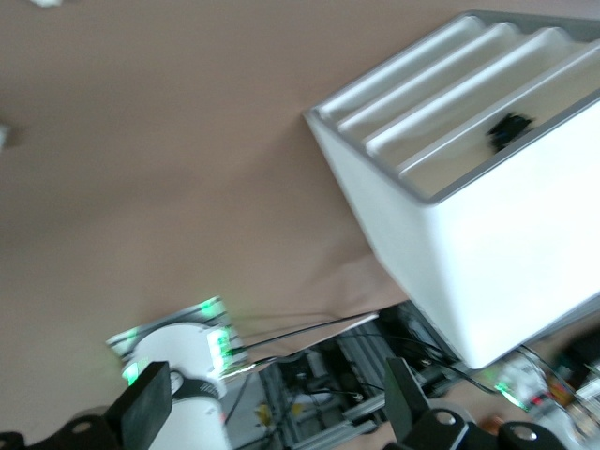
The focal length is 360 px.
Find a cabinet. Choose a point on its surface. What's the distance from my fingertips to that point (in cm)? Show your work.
Where the fingertips would meet: at (280, 366), depth: about 16.4 cm
Cabinet: at (487, 216), depth: about 32.4 cm
Ahead = object depth - fingertip depth = 32.4 - 16.4 = 16.0 cm
Right of the fingertips: about 17.6 cm
Down from the fingertips: about -7.4 cm
Straight-line distance = sqrt(ahead^2 + right^2 + down^2) = sqrt(16.0^2 + 17.6^2 + (-7.4)^2) = 24.9 cm
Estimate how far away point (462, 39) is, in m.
0.50
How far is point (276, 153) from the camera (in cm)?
53.7
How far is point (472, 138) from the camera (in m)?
0.35
